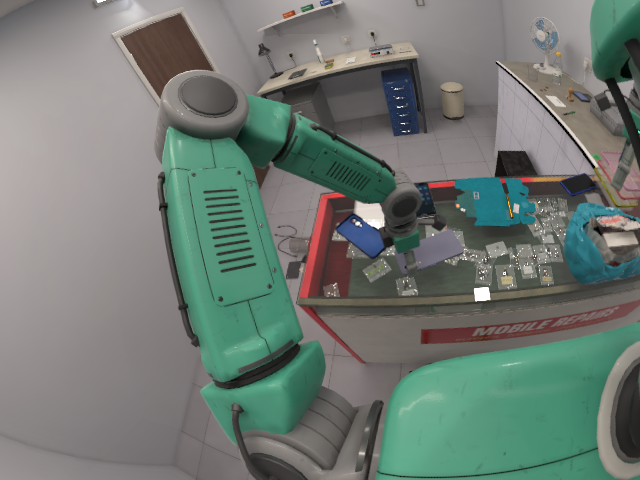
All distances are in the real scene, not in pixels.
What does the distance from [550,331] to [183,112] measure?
1.207m

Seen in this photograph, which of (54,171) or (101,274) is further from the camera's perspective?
(101,274)

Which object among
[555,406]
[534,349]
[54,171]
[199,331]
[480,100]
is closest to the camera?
[555,406]

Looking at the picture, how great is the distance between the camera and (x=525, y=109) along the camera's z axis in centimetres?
111.8

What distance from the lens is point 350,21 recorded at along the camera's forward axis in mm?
2031

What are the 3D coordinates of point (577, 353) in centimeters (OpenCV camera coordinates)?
(16.9, 7.4, 10.1)

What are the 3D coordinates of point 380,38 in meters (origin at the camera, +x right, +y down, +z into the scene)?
(0.632, -2.106, 2.134)

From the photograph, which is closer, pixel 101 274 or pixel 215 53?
pixel 101 274

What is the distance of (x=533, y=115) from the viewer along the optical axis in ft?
3.410

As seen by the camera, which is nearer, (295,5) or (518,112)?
(518,112)

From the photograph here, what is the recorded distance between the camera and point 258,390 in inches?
6.71

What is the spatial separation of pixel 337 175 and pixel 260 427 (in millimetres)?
317

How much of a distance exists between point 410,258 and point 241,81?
2.762 metres

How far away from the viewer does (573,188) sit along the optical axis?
1.835 ft

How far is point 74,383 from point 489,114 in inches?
163.96

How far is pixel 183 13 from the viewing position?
1484 mm

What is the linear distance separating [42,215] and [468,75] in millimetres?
3776

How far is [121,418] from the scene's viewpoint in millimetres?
998

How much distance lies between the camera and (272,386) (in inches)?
6.54

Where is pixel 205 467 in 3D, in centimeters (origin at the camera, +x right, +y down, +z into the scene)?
(-77.1, 153.2, 117.8)

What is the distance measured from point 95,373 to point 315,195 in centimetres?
219.2

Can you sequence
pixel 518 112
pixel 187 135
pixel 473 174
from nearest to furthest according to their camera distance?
pixel 187 135, pixel 518 112, pixel 473 174

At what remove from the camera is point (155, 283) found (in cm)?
146.5
